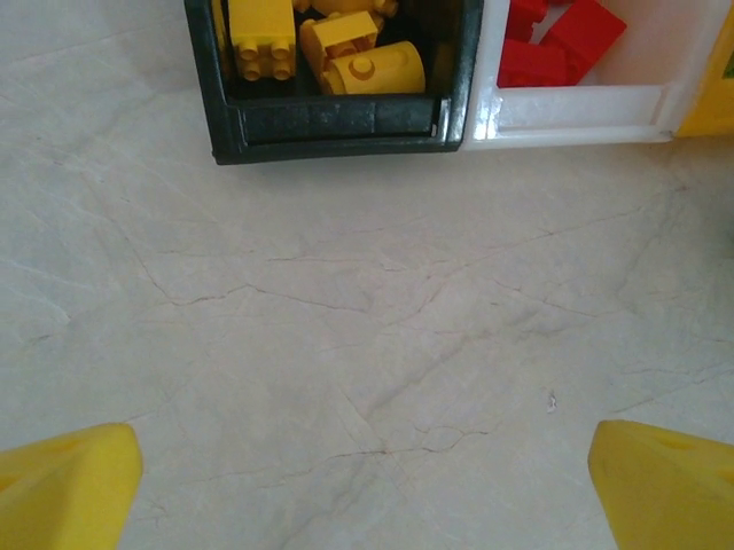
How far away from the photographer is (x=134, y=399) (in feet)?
0.664

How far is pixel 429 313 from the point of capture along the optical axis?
0.230 m

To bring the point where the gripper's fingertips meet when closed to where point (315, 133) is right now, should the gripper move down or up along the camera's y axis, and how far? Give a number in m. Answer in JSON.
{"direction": "up", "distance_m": 0.102}

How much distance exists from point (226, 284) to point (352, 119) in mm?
99

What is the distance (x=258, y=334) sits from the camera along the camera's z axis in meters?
0.217

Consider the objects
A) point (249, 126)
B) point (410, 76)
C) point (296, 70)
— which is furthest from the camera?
point (296, 70)

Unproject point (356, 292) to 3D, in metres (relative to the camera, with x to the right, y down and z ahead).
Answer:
(-0.002, 0.008, 0.228)

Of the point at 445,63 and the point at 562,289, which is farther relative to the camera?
the point at 562,289

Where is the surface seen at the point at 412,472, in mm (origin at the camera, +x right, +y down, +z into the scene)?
(24, 92, 209)

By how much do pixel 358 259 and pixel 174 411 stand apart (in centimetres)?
11.3

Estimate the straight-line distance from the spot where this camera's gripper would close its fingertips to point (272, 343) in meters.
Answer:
0.131

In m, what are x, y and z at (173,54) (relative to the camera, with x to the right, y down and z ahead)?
(-0.104, -0.124, 0.249)

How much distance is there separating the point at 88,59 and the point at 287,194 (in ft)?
0.436

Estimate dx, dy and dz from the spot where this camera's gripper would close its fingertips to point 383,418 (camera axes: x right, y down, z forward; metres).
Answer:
(0.010, 0.033, 0.121)

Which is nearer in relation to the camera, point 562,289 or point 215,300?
point 215,300

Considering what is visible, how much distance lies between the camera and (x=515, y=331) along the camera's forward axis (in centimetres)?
23.3

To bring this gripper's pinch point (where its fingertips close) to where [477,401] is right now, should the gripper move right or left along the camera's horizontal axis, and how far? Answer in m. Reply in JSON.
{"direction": "right", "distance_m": 0.057}

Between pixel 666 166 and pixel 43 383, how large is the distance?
1.167ft

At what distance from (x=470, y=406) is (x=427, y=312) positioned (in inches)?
1.99

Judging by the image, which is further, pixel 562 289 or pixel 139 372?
pixel 562 289

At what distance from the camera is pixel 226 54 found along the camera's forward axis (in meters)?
0.203

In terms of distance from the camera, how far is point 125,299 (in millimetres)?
213

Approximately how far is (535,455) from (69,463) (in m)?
0.205

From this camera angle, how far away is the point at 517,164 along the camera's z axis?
259 mm

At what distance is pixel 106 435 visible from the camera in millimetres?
83

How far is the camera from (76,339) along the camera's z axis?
8.10 inches

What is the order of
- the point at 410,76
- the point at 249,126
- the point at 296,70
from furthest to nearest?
1. the point at 296,70
2. the point at 410,76
3. the point at 249,126
